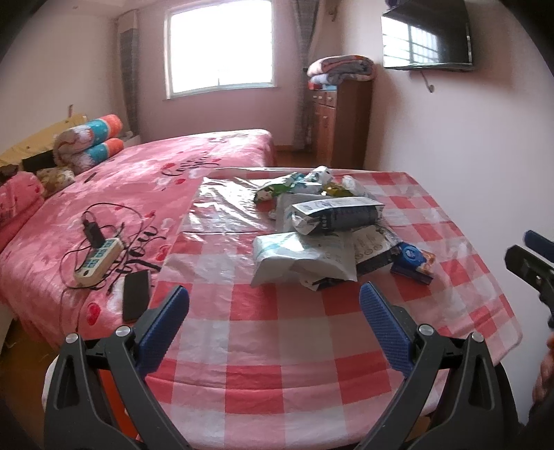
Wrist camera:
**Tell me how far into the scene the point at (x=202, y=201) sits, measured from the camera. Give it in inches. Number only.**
17.3

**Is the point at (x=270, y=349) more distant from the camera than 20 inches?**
no

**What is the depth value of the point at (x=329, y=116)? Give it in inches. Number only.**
61.9

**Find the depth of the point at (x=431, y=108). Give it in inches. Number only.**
28.2

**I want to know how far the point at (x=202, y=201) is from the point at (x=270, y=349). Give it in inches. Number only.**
13.3

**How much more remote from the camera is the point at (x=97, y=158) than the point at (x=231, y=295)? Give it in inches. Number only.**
40.2

